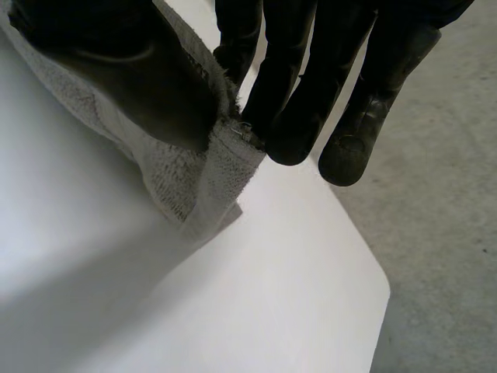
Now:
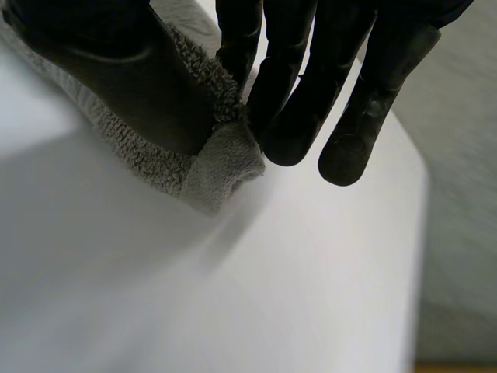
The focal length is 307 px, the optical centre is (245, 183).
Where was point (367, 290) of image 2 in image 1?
out of view
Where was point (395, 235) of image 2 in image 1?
[351, 354]
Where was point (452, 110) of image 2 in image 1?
[409, 244]
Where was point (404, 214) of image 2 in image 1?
[363, 334]
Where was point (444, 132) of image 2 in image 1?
[405, 260]
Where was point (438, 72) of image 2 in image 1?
[396, 215]
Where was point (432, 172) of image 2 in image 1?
[398, 291]
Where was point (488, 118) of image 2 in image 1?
[436, 254]
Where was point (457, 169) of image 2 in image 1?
[418, 291]
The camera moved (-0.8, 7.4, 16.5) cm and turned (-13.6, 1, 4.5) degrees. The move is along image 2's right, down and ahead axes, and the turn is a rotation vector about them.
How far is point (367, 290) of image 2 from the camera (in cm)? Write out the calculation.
In image 1: out of view, so can't triangulate
Depth by eye ≈ 29.4 cm
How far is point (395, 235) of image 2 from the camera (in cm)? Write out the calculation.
In image 1: (351, 354)
Lens distortion: small
Corrected for the turn = (351, 354) rotated by (13.6, -1, -4.5) degrees = (345, 260)
Shift in x = 345 - 395 = -50 px
Pixels from centre = 345 - 245 = 100 px
Depth = (focal length × move right - pixels from centre × move ahead) / shift = (307 × (-0.8) - 100 × 16.5) / (-50) = (-245.6 - 1650) / (-50) = -1895.6 / (-50) = 37.9 cm
